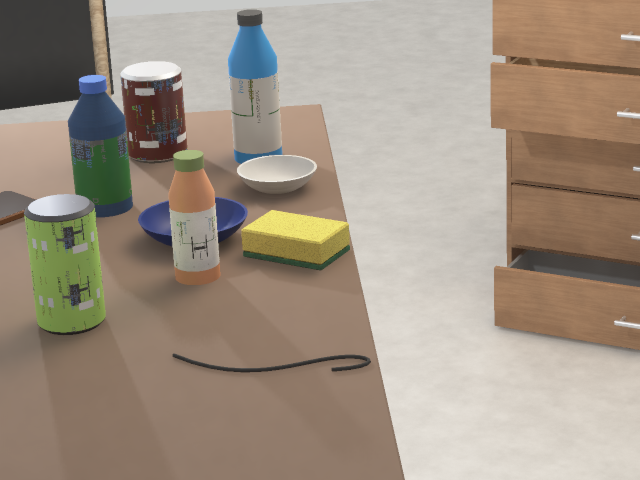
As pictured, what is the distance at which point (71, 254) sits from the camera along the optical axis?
5.207 feet

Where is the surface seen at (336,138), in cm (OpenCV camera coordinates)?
(4.7, -29.1, 487.0)

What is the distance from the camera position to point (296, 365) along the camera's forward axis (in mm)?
1532

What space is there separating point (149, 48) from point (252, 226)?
417.9cm

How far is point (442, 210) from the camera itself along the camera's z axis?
14.107 feet

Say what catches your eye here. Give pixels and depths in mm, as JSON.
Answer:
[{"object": "sponge", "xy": [295, 239], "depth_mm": 1740}, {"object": "bottle", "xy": [100, 149], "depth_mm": 1880}]

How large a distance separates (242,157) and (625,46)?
1416 mm

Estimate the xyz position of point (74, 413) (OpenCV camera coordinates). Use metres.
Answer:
(-0.212, 0.150, 1.469)

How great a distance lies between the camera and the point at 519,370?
3444mm

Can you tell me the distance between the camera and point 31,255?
5.254ft

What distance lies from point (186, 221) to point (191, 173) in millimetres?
49

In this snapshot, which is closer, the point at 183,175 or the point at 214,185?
the point at 183,175

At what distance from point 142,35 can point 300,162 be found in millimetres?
4139

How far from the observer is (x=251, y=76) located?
6.587ft

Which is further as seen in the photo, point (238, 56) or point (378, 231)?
point (378, 231)

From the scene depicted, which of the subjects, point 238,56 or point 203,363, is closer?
point 203,363

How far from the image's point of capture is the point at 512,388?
3.37 metres

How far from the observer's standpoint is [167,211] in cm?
186.5
